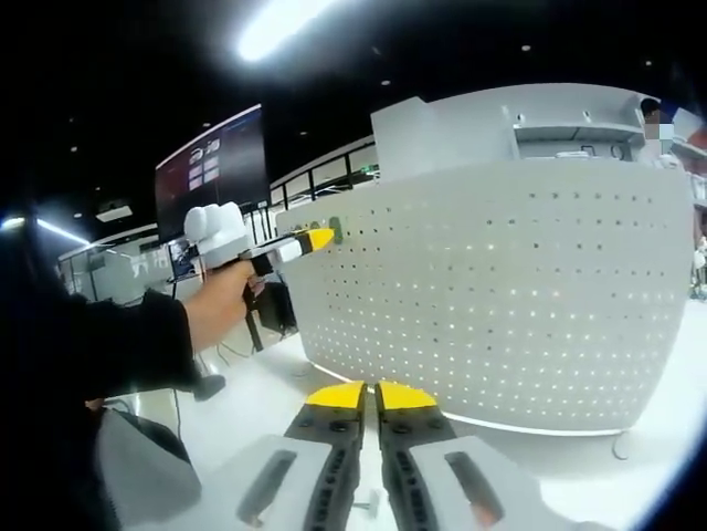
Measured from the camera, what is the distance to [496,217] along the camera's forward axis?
217mm

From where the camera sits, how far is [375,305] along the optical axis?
1.175ft

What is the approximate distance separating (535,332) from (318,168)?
490.3 cm

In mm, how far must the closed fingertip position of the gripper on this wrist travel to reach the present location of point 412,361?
235

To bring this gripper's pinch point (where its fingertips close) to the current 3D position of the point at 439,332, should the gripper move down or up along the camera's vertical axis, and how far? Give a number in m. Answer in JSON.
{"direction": "down", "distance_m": 0.027}

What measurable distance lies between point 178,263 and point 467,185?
212.63 inches

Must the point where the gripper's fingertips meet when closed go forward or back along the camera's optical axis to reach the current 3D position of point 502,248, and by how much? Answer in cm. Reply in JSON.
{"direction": "forward", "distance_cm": 9.4}

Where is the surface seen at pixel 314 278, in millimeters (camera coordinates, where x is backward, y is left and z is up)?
(-438, 100, -13)

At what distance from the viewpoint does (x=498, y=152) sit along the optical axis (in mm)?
2082

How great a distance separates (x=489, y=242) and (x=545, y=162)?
0.112 meters

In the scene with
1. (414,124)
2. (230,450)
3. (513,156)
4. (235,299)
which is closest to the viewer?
(235,299)

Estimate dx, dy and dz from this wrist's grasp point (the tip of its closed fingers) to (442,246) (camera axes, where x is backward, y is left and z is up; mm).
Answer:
(-139, -79, 85)

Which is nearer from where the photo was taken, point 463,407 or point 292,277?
point 463,407

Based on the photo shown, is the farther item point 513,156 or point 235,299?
point 513,156

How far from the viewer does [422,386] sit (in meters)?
0.340

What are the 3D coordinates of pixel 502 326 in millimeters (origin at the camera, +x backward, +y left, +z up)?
(-240, -161, -66)

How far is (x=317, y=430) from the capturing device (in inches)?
2.38

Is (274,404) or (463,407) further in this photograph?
(274,404)

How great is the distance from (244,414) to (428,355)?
1.263ft

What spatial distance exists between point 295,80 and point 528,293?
2709 millimetres

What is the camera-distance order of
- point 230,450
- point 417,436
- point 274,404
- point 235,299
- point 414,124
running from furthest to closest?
point 414,124 > point 274,404 > point 230,450 > point 235,299 > point 417,436

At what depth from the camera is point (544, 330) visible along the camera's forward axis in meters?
0.206

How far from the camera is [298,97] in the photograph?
83.34 inches

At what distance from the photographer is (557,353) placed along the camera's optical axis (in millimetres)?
197

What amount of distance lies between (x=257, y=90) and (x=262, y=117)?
6.741 feet

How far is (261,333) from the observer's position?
2713 millimetres

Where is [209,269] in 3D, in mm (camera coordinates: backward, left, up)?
(-232, 186, 3)
